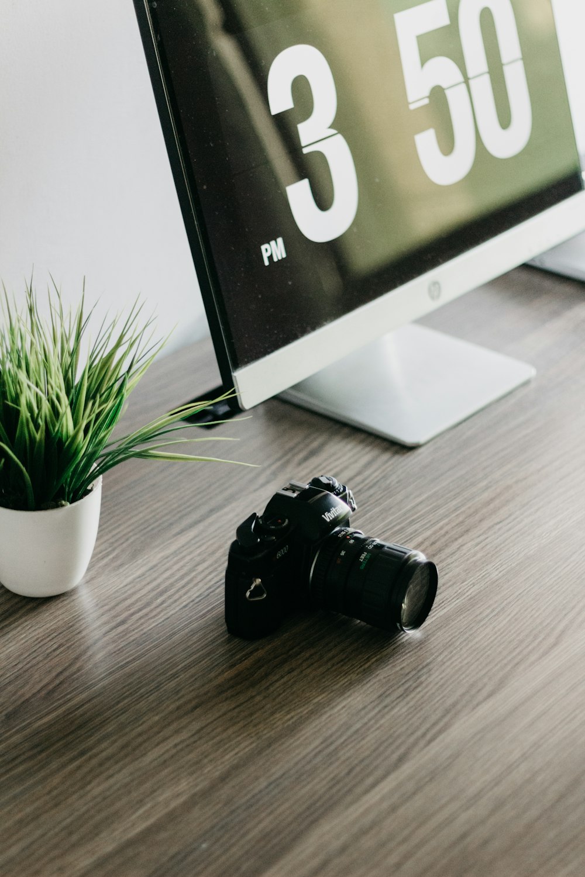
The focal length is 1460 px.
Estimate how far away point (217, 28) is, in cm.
105.5
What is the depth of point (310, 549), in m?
1.029
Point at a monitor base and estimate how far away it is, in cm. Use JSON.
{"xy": [409, 385], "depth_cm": 130.1}
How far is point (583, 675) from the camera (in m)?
0.986
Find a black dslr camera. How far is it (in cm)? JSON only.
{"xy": [320, 565], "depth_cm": 102.6}
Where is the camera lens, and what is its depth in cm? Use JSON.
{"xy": [372, 580], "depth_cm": 100.4}
